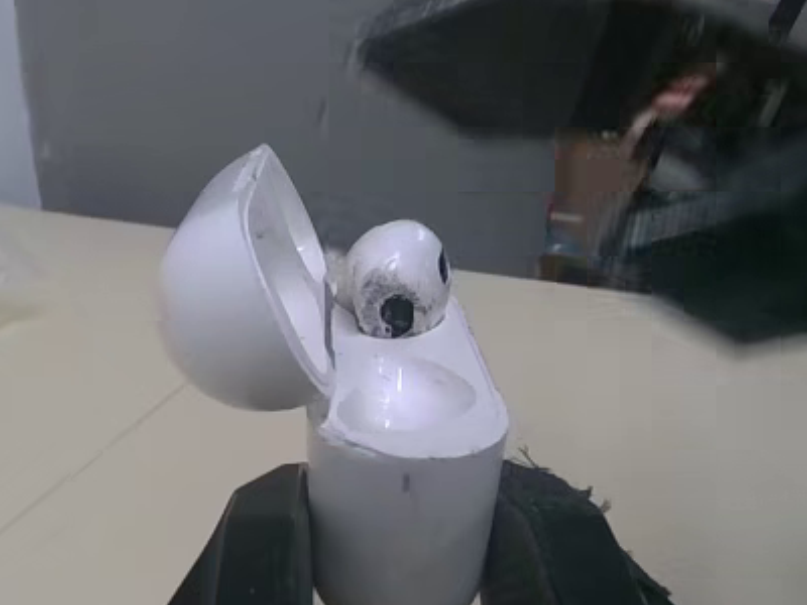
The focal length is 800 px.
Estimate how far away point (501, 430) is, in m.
0.078
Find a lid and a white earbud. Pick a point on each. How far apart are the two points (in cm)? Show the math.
Lid: pixel (241, 275), depth ≈ 7.3 cm
White earbud: pixel (394, 277), depth ≈ 8.4 cm
Gap across the image ≈ 1.5 cm
Depth gap = 8.4 - 7.3 = 1.1 cm
Distance = sqrt(gap across the image^2 + depth gap^2) = sqrt(1.5^2 + 1.1^2) = 1.9 cm
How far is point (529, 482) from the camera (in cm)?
8.3
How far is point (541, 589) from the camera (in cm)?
6.8
